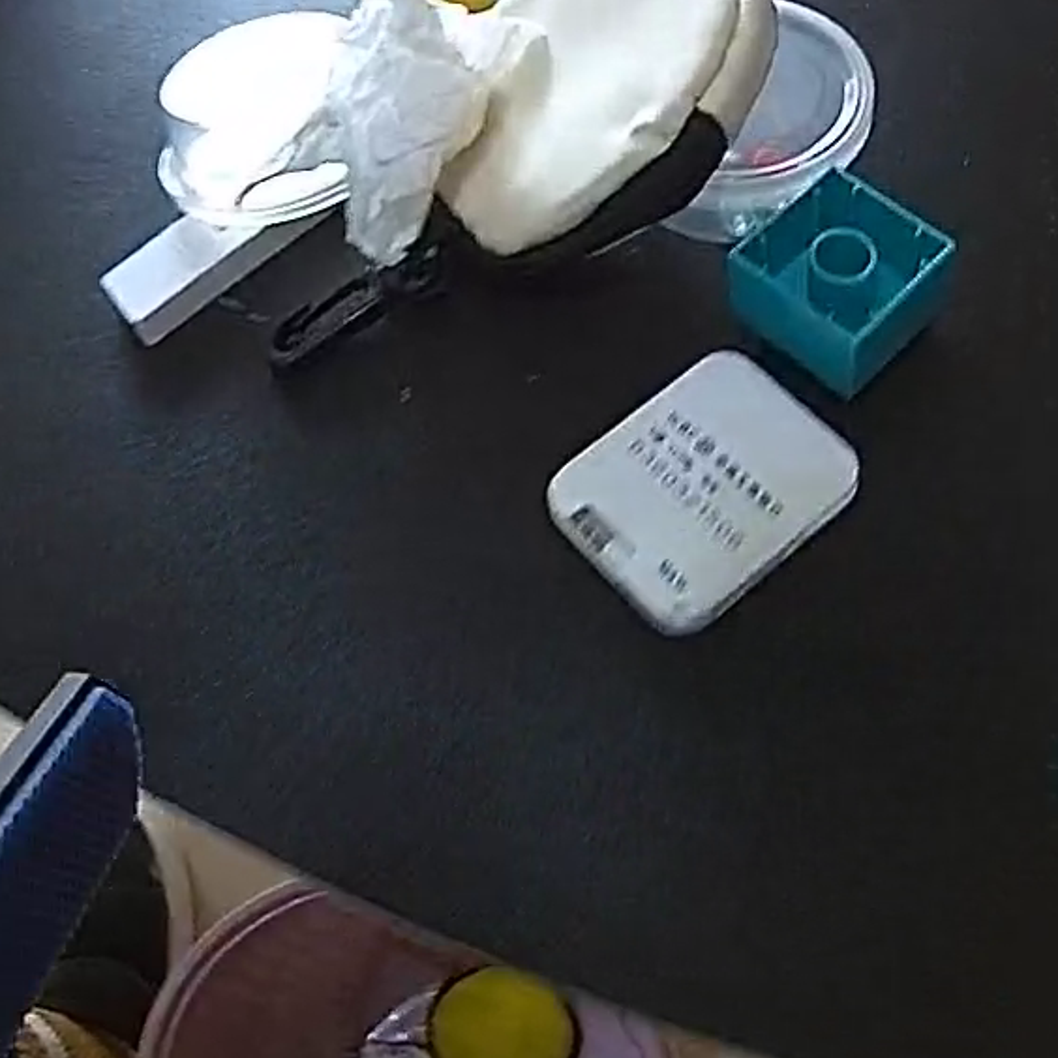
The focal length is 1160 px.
The breadth of the white card at pixel (717, 473) is about 4.8 centimeters.
The depth of the yellow disc at pixel (499, 1023) is 52.0 centimeters.
The white card at pixel (717, 473) lies at roughly 20.5 centimeters from the camera.
